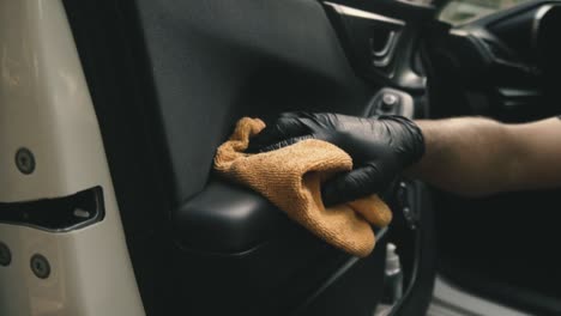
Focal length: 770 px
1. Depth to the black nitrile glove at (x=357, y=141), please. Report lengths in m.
0.893 metres
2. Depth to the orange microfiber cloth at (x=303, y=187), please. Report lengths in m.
0.796 metres
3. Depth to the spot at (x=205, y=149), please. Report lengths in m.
0.867 metres
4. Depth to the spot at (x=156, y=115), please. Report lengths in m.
0.792 metres
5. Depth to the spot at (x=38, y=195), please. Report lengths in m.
0.749 metres
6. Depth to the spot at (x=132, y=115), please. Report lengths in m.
0.792 metres
